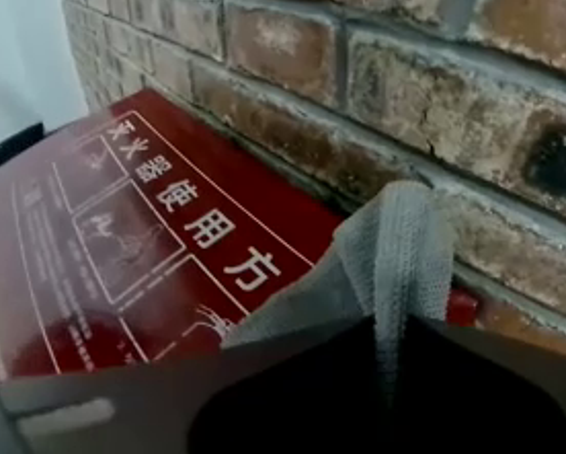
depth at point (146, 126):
27 cm.
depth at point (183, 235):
18 cm.
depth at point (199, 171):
22 cm.
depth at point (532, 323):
14 cm.
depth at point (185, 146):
24 cm.
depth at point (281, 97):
20 cm.
